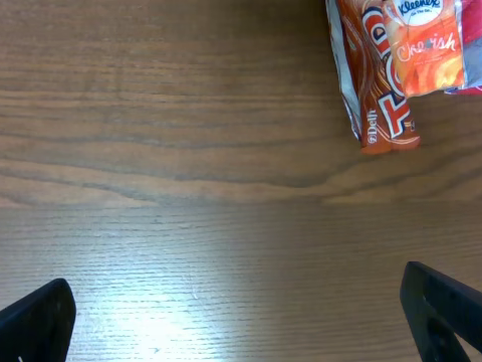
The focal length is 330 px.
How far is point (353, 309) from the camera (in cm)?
29.2
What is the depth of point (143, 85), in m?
0.254
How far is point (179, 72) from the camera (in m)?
0.256
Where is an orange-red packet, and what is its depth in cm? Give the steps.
Pixel: (421, 20)
Edges: (391, 49), (460, 43)
Size in the image = sqrt((460 - 391)^2 + (49 - 43)^2) = 69 px
Physical size ≈ 5.0 cm
Depth = focal length * physical size / size in the image = 330 * 5.0 / 69 = 23.9 cm
